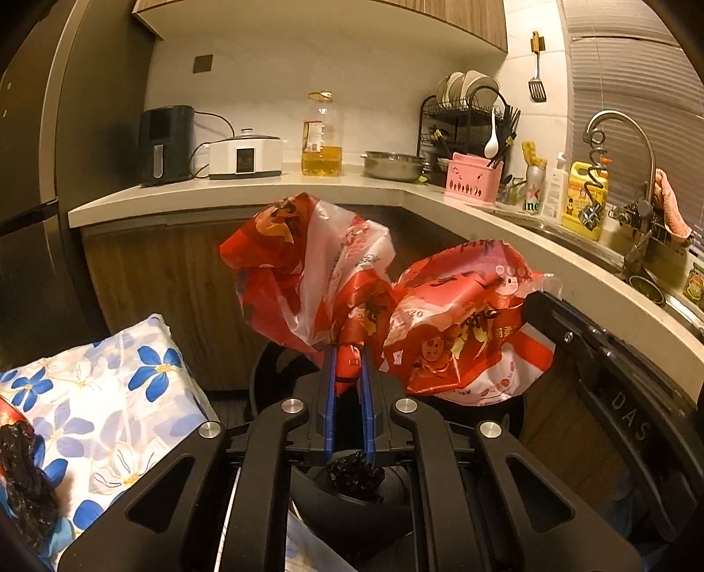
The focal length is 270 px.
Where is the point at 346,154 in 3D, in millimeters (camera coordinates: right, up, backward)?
(-18, 607, -1135)

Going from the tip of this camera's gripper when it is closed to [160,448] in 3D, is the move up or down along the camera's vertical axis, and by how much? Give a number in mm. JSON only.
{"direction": "down", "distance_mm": 116}

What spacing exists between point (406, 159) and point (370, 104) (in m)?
0.373

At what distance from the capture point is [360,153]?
1150 millimetres

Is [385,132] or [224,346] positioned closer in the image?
[224,346]

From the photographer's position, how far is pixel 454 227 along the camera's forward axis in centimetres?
48.7

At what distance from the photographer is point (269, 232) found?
10.4 cm

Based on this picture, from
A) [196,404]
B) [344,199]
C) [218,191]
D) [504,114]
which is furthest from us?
[504,114]

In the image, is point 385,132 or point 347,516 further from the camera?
point 385,132

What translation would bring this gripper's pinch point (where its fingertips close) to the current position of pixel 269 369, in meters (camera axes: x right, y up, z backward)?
(-0.069, -0.035, -0.089)

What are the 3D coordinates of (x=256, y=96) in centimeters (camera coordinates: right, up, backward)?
(-39.9, 82.0, -90.4)

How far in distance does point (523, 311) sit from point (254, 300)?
14.1 centimetres

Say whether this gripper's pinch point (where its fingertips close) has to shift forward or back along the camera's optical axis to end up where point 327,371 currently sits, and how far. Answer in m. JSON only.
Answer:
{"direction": "back", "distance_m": 0.033}

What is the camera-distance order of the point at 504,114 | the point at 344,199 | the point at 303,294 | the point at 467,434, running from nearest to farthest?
1. the point at 467,434
2. the point at 303,294
3. the point at 344,199
4. the point at 504,114

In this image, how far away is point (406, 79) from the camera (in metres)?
1.015

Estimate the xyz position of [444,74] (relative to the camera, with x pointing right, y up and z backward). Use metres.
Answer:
(0.487, 1.107, -1.022)

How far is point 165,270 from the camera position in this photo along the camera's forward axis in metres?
0.625

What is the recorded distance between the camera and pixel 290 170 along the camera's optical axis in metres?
1.038

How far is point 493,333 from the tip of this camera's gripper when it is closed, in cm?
8.1

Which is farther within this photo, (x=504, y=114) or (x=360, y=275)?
(x=504, y=114)

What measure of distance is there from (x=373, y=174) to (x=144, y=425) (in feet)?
3.520

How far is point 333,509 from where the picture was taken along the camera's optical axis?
0.123 metres

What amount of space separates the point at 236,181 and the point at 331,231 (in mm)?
712

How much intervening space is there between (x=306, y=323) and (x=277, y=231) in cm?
4.0

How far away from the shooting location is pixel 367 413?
7.5cm

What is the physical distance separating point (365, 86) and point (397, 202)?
0.768 metres

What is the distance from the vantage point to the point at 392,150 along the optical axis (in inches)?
46.43
